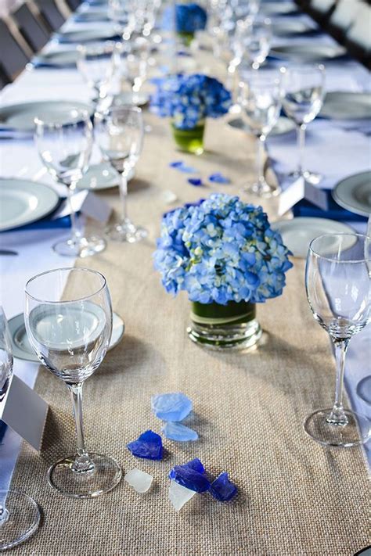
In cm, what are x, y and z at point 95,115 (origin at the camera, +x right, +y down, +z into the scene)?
(-18, -33, 153)

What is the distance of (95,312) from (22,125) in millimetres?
1410

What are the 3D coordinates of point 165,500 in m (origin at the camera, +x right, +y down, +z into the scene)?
(-0.02, 0.24, 0.80)

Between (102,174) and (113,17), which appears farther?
(113,17)

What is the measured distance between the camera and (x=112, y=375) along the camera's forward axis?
1019 mm

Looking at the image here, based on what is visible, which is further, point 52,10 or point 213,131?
point 52,10

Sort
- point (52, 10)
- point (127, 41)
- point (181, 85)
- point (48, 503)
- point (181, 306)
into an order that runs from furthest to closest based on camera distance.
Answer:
point (52, 10) → point (127, 41) → point (181, 85) → point (181, 306) → point (48, 503)

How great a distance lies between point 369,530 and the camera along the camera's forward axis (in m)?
0.76

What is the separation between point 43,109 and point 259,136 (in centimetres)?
80

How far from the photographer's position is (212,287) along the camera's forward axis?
1002 millimetres

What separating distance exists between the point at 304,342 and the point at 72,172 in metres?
0.55

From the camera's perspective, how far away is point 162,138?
208 cm

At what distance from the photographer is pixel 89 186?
1.68m

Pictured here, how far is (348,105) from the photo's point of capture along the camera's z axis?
2.20 m

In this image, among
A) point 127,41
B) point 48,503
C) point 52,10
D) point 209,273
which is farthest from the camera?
point 52,10

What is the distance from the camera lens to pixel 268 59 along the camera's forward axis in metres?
2.90

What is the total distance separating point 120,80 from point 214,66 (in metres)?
0.39

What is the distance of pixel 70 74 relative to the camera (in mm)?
2742

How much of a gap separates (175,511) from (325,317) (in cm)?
28

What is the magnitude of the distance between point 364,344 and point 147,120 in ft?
4.38

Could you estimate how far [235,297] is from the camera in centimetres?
100

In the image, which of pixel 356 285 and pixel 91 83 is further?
pixel 91 83

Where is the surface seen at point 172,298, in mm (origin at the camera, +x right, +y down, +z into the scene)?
(-21, 33, 1227)
